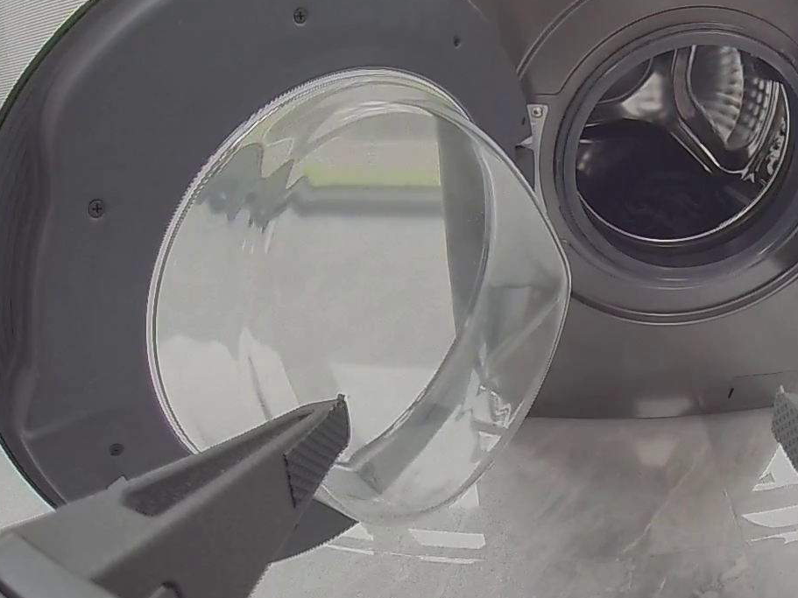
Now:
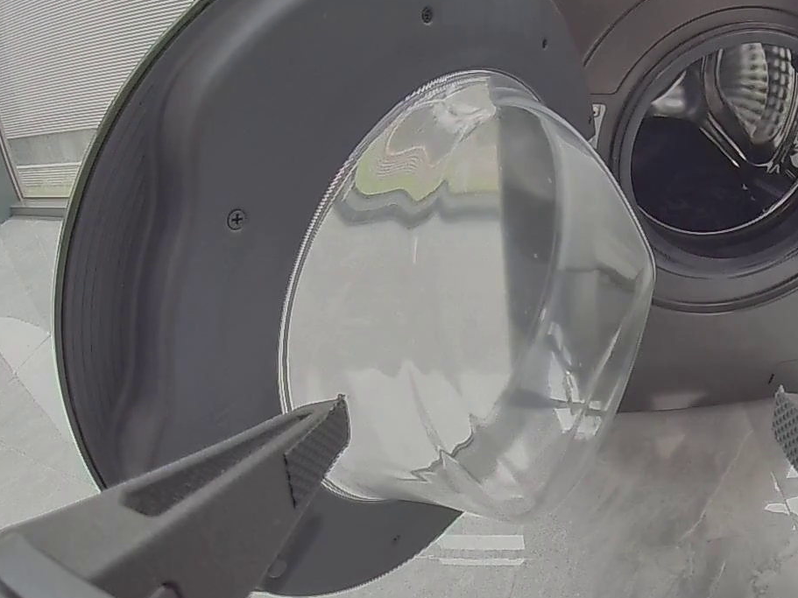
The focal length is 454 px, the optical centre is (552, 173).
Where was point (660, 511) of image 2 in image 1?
[605, 522]
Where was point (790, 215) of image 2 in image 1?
[754, 225]
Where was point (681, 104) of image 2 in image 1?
[656, 107]
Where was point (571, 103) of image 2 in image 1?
[493, 103]
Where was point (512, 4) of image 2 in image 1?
[414, 2]
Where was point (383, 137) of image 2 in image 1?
[253, 134]
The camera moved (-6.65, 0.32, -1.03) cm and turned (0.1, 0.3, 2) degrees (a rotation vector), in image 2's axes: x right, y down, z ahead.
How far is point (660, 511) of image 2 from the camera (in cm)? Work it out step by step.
Match in image 1: (605, 522)
Lens distortion: too large to triangulate
Depth ≈ 54.5 cm
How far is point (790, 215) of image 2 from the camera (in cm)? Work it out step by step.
Match in image 1: (754, 225)
Lens distortion: too large to triangulate
Depth ≈ 59.4 cm
